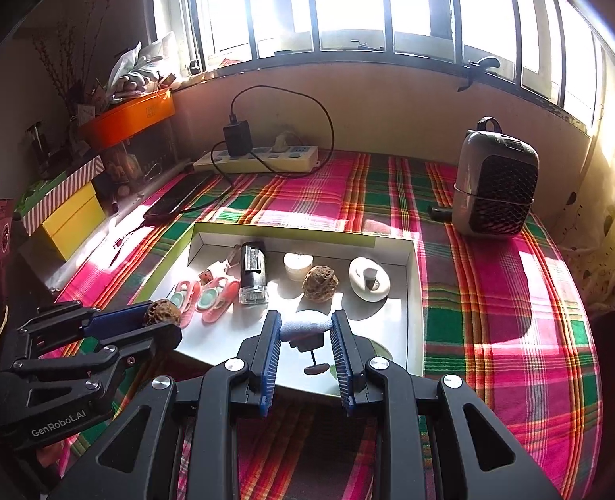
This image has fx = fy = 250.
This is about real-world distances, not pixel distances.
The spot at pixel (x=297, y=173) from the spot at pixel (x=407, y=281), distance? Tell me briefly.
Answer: Around 27.7 cm, point to point.
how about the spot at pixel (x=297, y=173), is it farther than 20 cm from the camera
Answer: Yes.
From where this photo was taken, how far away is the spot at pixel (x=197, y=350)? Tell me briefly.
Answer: 18.2 cm, roughly.
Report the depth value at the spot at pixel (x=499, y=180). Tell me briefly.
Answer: Somewhere near 19.8 cm.
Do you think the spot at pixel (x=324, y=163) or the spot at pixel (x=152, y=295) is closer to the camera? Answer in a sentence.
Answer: Pretty sure it's the spot at pixel (x=152, y=295).
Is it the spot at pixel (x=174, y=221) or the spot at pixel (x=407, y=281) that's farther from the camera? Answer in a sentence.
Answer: That would be the spot at pixel (x=174, y=221).
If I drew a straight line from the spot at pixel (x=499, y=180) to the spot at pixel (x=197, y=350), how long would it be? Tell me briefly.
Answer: Around 34.5 cm, point to point.
